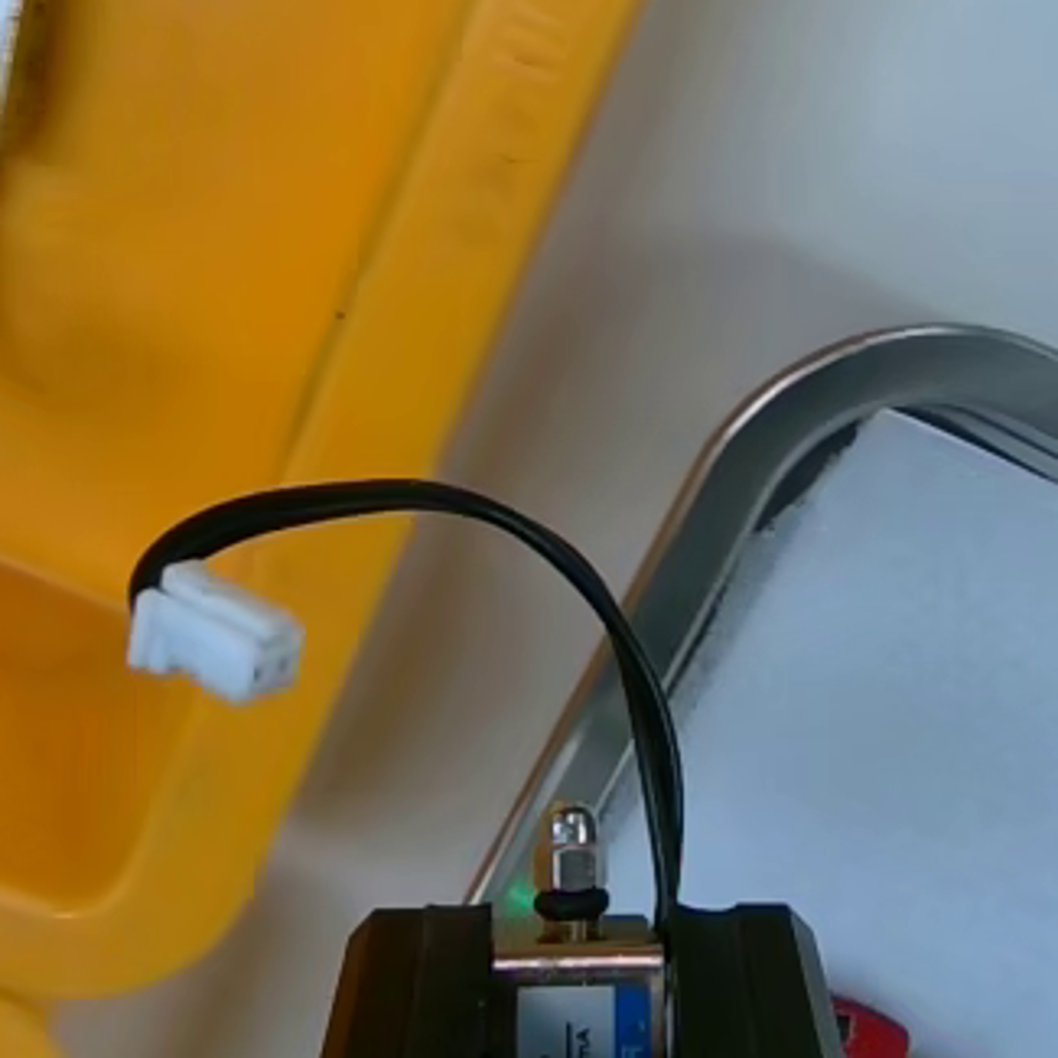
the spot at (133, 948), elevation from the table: 0.07 m.
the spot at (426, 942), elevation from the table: 0.13 m.
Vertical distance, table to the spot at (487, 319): 0.07 m.
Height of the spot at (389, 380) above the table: 0.07 m.
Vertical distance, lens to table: 0.21 m.
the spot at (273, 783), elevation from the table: 0.07 m.
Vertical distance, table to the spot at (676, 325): 0.00 m.
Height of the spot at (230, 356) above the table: 0.00 m.
